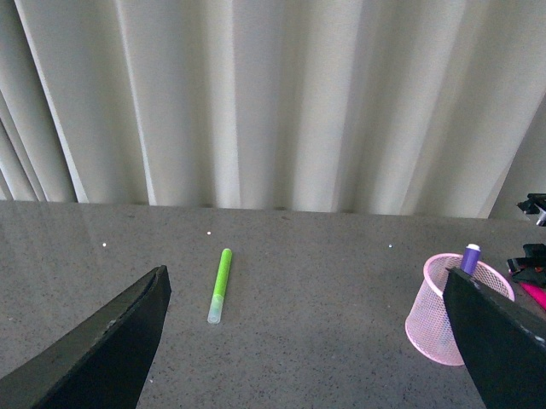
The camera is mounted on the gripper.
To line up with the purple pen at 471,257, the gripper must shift right.
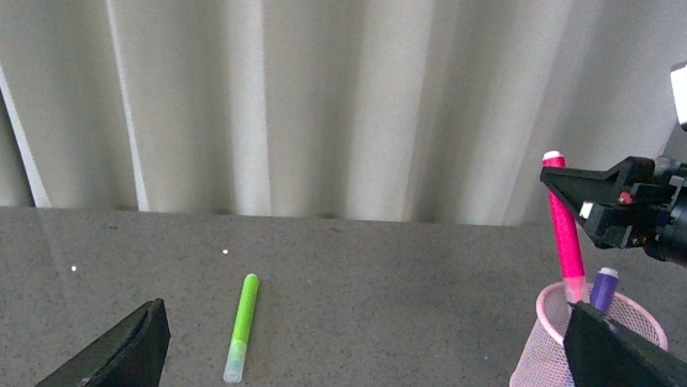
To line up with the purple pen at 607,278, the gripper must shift right.
